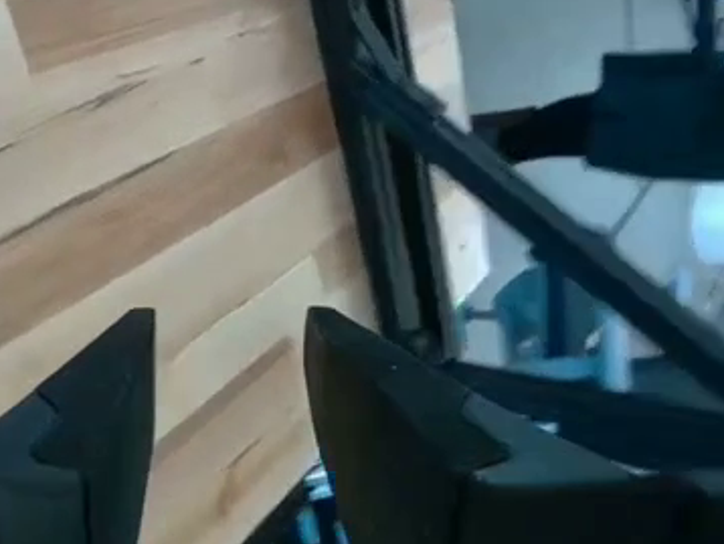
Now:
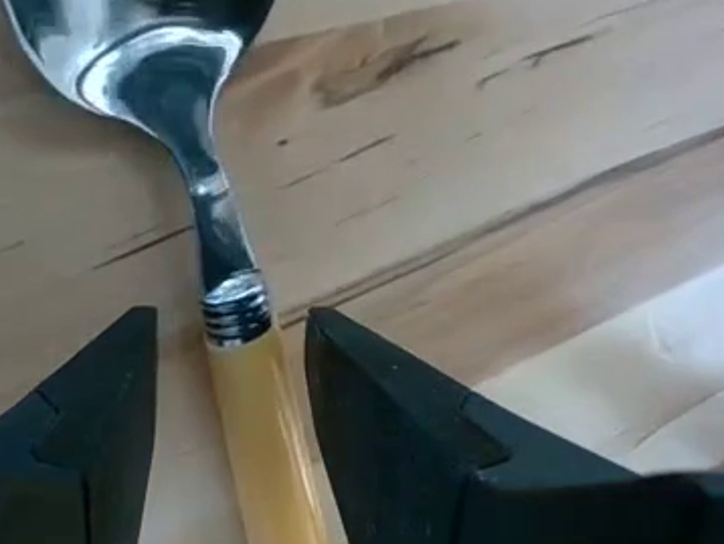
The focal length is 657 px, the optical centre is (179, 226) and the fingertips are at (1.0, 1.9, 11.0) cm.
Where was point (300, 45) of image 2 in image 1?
out of view
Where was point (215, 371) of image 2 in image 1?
out of view
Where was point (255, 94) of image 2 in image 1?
out of view
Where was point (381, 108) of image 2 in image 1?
out of view
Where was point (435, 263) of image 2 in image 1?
out of view
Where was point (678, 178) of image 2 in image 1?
[112, 203]
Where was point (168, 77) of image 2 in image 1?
out of view
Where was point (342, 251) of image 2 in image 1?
out of view
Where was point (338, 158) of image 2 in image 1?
out of view
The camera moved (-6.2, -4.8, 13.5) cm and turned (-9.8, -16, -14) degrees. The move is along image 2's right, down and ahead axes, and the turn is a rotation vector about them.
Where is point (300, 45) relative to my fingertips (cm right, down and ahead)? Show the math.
In image 1: out of view, so can't triangulate
Estimated depth ≈ 10.5 cm
Right of the camera = (x − centre x) × depth ÷ focal length = (300 − 179) × 10.5 ÷ 657 = 1.9 cm
Down from the camera = (y − centre y) × depth ÷ focal length = (45 − 226) × 10.5 ÷ 657 = -2.9 cm
From the fingertips = (right, down, depth) − fingertips = (1.9, -2.9, 10.5) − (1.0, 1.9, 11.0) = (0.9, -4.8, -0.5) cm
Would the fingertips close on that exact spot? no
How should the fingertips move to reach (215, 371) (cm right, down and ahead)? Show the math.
In image 1: out of view, so can't triangulate
Estimated depth ≈ 11.0 cm
Right of the camera = (x − centre x) × depth ÷ focal length = (215 − 179) × 11.0 ÷ 657 = 0.6 cm
Down from the camera = (y − centre y) × depth ÷ focal length = (371 − 226) × 11.0 ÷ 657 = 2.4 cm
From the fingertips = (right, down, depth) − fingertips = (0.6, 2.4, 11.0) − (1.0, 1.9, 11.0) = (-0.4, 0.5, 0.0) cm
Would the fingertips close on that exact spot? yes
